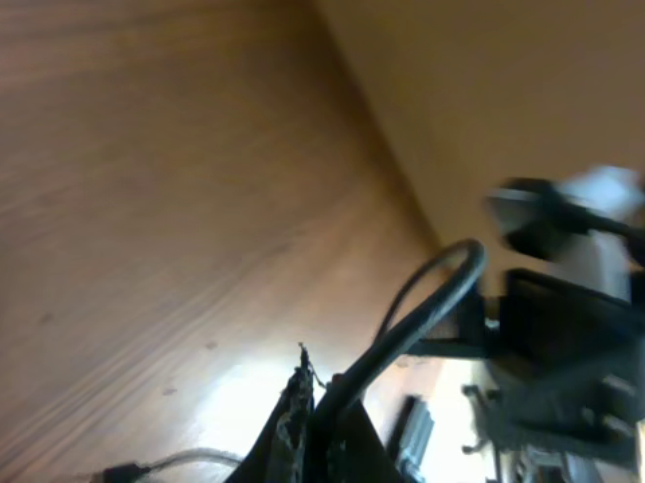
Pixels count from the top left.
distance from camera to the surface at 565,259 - 24.0 centimeters.
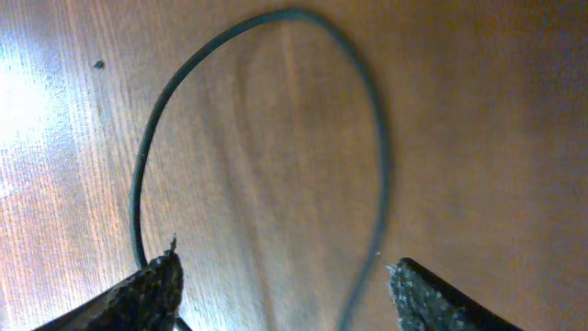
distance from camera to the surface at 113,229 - 16.2 centimeters.
